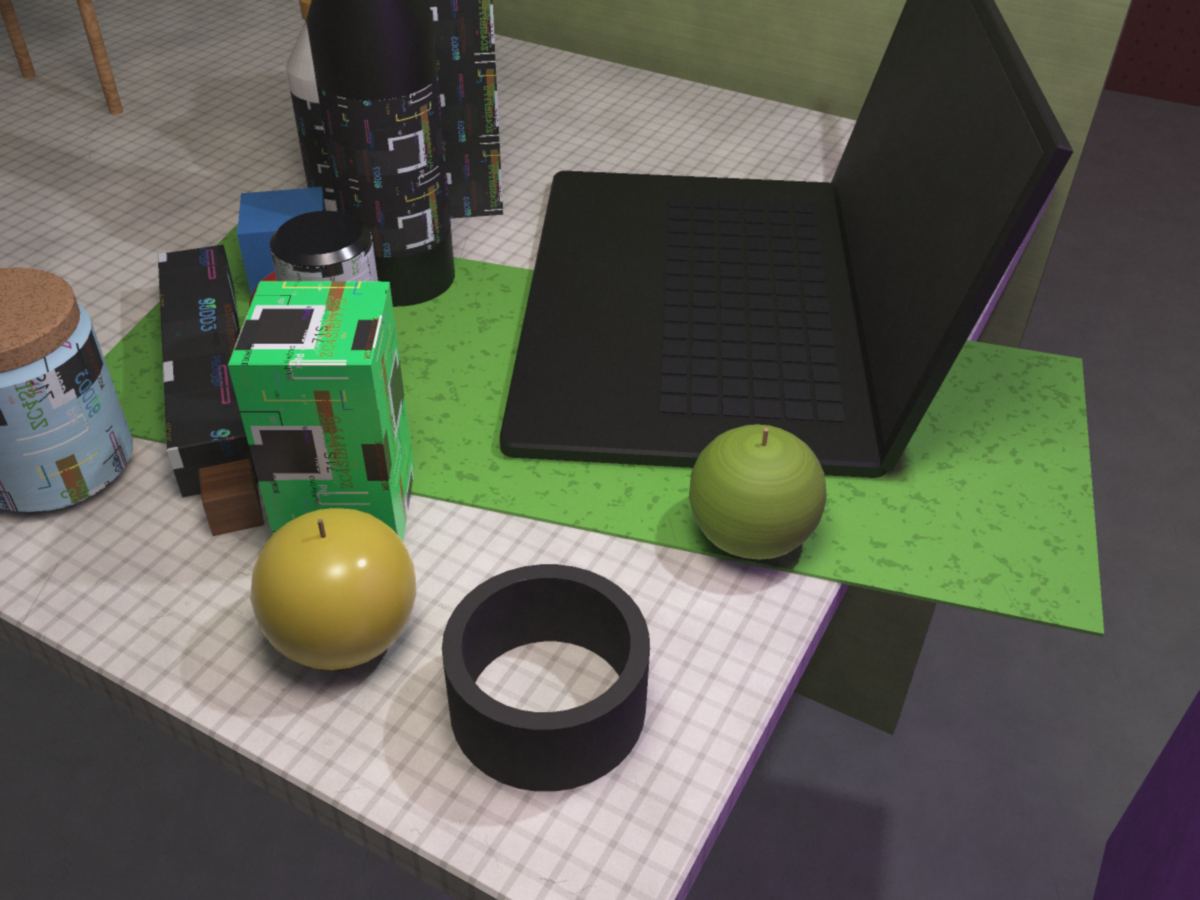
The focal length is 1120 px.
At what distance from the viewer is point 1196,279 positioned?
239.1cm

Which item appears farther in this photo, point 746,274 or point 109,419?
point 746,274

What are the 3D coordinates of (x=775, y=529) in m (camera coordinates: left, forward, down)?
(-0.088, 0.565, 0.040)

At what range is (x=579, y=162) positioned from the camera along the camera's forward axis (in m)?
0.943

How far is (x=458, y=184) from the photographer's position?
2.797ft

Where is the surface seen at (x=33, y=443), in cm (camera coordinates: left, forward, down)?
(29.7, 58.7, -0.3)

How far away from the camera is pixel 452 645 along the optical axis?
19.74 inches

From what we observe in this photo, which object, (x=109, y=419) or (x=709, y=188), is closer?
(x=109, y=419)

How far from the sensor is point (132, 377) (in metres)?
0.715

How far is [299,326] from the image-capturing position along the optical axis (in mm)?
534

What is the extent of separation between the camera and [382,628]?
519 mm

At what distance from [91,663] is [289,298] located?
204 mm

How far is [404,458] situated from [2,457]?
0.684 ft

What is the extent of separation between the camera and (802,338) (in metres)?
0.733

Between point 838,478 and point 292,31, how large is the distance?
2.635ft

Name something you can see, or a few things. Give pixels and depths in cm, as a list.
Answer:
- block (230,497): 60.1 cm

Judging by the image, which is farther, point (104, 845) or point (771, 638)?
point (104, 845)

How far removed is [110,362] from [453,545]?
28.4 cm
